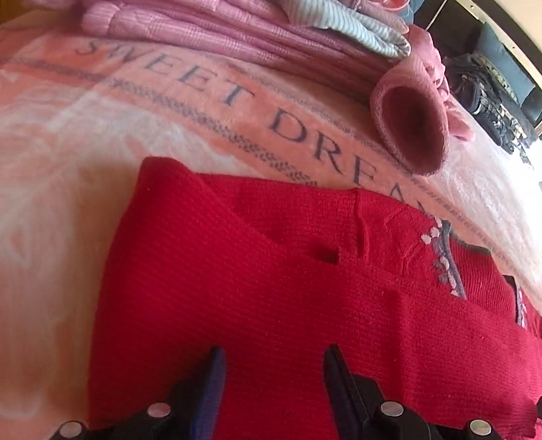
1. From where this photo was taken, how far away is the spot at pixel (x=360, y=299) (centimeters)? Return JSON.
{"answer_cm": 16.0}
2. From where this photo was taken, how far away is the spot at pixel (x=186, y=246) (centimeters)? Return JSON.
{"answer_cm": 12.7}
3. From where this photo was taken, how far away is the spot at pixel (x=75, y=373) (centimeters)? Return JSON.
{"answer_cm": 9.2}
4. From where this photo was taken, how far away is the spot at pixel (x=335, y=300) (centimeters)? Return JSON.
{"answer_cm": 15.3}
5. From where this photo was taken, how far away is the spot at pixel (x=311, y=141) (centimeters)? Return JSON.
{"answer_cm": 25.8}
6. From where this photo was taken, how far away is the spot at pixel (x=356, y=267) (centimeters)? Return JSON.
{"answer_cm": 18.1}
